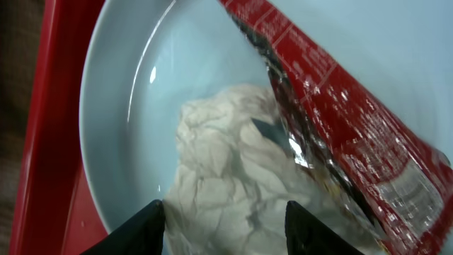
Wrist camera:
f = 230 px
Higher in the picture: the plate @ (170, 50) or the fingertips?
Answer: The plate @ (170, 50).
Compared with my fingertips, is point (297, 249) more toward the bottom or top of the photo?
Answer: Bottom.
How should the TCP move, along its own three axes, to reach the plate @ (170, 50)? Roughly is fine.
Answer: Left 2 centimetres, up 6 centimetres and forward 2 centimetres.
